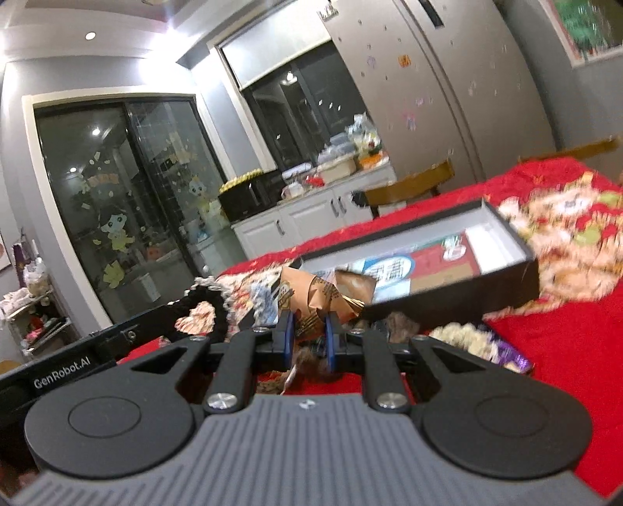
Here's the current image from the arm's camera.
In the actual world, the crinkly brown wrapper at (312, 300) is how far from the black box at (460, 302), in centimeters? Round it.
15
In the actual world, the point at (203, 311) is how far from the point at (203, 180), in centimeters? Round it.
206
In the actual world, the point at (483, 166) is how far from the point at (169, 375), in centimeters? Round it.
154
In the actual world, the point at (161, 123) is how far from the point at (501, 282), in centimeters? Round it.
254
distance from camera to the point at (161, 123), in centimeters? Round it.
204
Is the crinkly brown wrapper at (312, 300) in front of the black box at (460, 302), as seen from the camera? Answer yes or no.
yes
